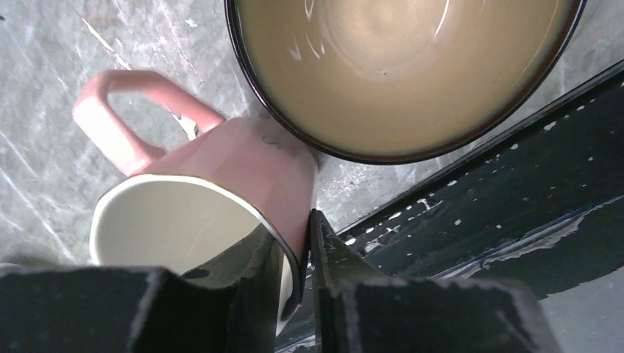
What depth would a depth sensor at the camera report for the surface at (421, 182)? Tell me briefly. -> Estimated at 20.8 centimetres.
Is the surface at (536, 265) set back farther from the camera than the surface at (196, 237)? -> yes
Would the surface at (546, 237) be farther from the viewpoint than the surface at (546, 84)? -> yes
